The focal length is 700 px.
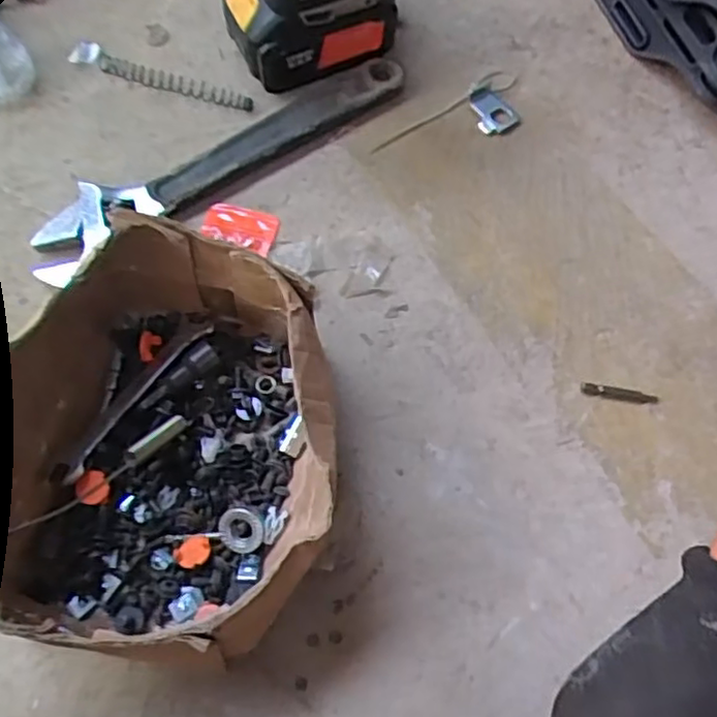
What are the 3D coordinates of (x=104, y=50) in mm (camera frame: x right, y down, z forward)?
(-197, -239, 546)

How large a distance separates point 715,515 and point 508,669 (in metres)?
0.159

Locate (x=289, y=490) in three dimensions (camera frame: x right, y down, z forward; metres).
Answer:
(-0.041, 0.078, 0.415)

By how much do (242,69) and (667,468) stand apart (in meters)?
0.410

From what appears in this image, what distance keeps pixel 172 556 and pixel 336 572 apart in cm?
9.3

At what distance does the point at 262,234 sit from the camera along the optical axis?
0.485 metres

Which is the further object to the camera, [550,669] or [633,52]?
[633,52]

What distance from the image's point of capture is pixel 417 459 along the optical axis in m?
0.434

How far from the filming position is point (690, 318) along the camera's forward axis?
1.571 feet

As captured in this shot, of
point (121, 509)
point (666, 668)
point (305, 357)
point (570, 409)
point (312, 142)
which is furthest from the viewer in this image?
point (312, 142)

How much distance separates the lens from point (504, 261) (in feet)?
1.604

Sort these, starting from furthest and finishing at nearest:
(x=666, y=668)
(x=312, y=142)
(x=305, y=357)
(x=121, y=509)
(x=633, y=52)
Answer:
(x=633, y=52), (x=312, y=142), (x=121, y=509), (x=305, y=357), (x=666, y=668)

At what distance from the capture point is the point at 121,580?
15.54 inches

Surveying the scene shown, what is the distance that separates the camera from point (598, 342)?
1.537 ft

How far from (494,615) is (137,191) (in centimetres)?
35.4

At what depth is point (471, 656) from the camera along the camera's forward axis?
39.3cm

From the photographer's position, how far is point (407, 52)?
0.548m

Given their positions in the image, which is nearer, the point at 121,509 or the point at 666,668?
the point at 666,668

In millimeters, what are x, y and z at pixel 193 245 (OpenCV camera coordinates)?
(-89, -61, 381)

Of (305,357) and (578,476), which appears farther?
(578,476)

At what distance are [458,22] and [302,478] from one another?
400mm

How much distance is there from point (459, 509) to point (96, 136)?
0.368m

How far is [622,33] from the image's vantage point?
0.571 meters
